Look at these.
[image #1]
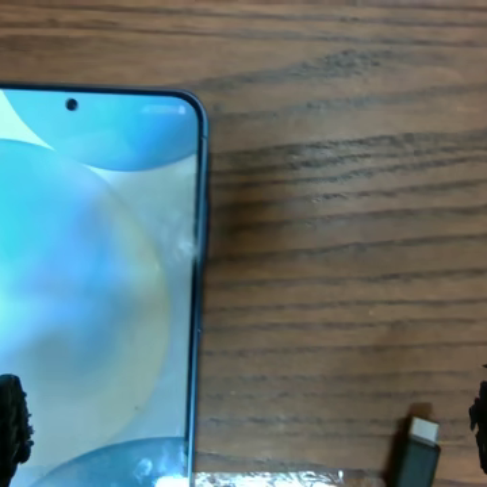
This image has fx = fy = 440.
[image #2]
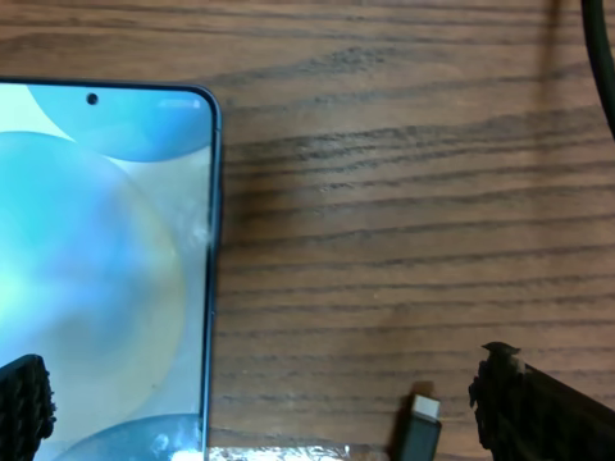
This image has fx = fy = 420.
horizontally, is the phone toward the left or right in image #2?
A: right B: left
B: left
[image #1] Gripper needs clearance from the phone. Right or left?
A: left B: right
B: right
